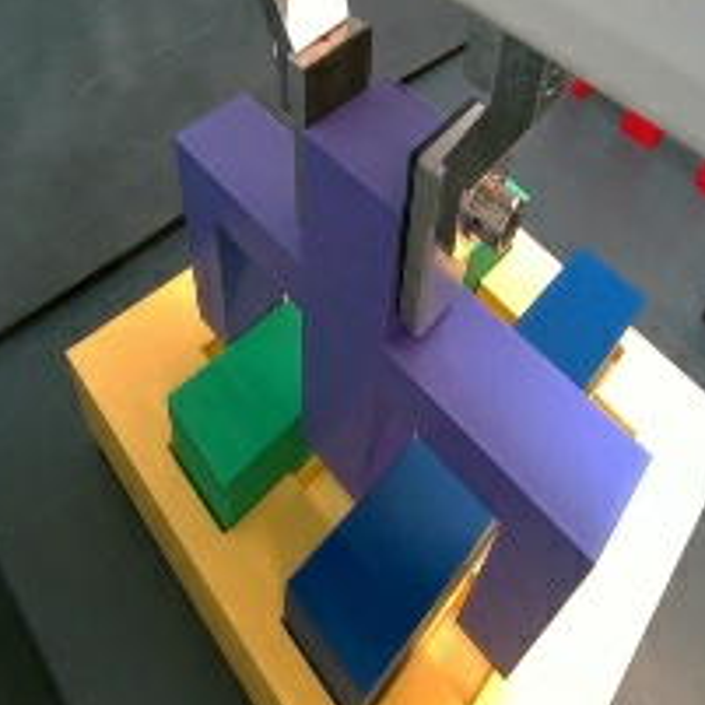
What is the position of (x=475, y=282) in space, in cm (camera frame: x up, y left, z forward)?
(2.8, -6.4, 29.1)

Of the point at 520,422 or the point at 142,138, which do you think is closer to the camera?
the point at 520,422

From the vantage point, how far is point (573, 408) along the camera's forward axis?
0.140 m

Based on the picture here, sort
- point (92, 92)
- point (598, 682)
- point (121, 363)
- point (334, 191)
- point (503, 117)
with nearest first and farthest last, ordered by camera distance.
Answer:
1. point (503, 117)
2. point (334, 191)
3. point (598, 682)
4. point (121, 363)
5. point (92, 92)

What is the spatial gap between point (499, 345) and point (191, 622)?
174 mm

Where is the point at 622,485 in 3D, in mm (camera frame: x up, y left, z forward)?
(-24, -64, 131)

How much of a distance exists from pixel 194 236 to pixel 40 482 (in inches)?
5.50

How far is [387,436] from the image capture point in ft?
0.602

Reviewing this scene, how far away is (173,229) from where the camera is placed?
1.190 feet

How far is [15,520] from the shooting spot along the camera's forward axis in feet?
0.836

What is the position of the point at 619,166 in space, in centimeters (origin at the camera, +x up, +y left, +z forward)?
(11.9, -22.7, 47.0)

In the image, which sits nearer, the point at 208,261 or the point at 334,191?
the point at 334,191

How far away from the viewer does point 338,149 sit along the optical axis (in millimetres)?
129

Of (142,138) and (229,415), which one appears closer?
(229,415)

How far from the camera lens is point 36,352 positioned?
30.2 centimetres

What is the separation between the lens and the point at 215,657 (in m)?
0.238

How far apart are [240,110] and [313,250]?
0.066 m

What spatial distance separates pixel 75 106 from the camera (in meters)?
0.315

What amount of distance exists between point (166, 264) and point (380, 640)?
0.242m

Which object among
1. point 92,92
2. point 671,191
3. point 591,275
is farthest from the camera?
point 671,191

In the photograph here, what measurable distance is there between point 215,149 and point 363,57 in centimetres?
6.4

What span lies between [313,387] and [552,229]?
0.968 feet

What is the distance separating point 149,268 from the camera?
1.126 feet
